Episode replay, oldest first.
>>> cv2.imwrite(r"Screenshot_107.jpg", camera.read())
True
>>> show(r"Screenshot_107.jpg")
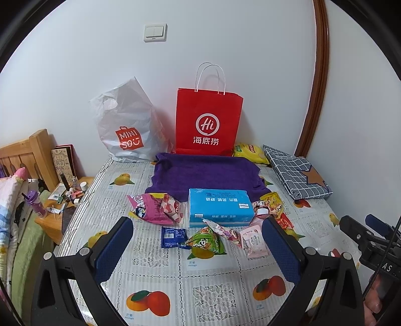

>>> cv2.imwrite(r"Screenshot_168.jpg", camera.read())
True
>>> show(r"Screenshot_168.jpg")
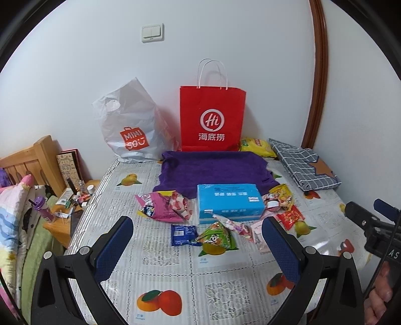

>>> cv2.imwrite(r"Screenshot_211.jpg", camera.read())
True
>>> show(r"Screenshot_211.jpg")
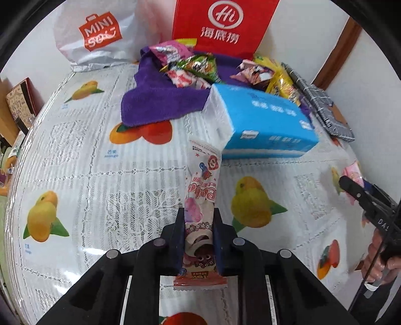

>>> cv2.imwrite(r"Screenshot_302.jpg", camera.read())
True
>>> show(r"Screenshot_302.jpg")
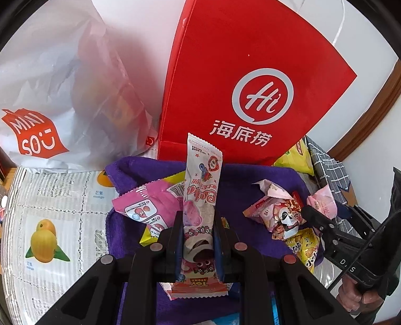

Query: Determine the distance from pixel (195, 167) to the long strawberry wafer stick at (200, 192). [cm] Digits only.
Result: 1.7
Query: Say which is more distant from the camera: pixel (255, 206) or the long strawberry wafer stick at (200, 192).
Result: pixel (255, 206)
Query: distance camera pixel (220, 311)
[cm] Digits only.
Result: 12.3
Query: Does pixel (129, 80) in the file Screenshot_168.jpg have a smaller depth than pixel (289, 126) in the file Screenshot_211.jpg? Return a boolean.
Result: false
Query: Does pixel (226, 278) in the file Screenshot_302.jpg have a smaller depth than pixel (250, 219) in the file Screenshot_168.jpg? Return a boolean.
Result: true
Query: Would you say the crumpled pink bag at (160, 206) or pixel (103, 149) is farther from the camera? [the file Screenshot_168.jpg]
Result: pixel (103, 149)
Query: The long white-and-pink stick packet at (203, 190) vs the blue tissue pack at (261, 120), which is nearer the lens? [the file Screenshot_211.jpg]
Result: long white-and-pink stick packet
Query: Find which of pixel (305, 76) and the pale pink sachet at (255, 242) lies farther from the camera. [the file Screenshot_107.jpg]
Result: pixel (305, 76)
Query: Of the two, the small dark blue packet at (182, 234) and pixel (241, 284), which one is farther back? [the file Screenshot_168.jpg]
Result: small dark blue packet at (182, 234)
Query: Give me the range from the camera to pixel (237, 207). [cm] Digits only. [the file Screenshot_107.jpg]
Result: 34.8
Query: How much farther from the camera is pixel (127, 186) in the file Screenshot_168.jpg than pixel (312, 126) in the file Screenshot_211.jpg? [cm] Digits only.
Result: 16.9
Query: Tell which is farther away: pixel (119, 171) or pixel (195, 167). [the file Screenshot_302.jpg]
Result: pixel (119, 171)
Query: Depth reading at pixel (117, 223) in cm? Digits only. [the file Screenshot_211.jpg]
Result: 12.5
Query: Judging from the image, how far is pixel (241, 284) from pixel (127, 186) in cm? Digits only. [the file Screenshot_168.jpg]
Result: 42.0
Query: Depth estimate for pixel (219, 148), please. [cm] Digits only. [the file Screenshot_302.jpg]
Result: 24.8
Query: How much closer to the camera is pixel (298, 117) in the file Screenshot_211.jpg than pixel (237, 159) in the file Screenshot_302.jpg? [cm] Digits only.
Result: 9.4
